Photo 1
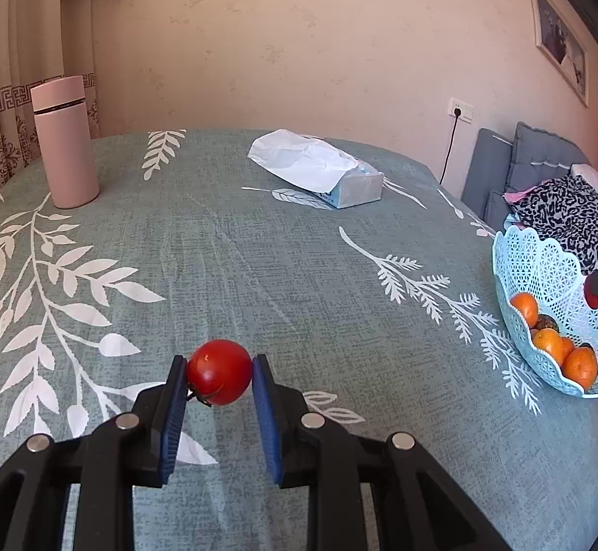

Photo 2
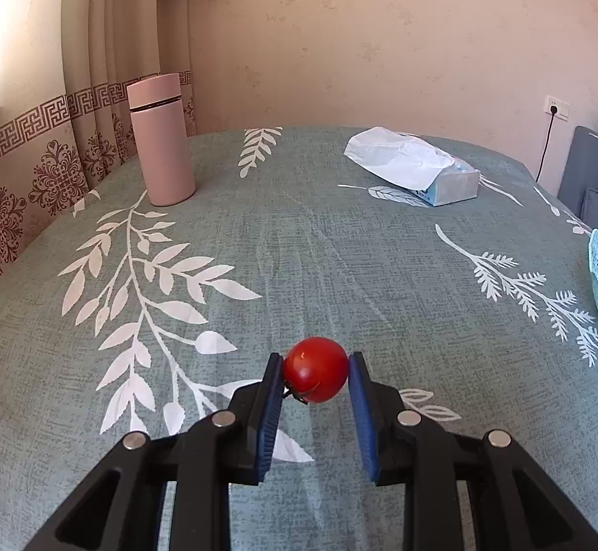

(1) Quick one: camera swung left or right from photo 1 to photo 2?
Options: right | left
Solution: left
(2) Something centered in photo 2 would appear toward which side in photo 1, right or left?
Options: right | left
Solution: left
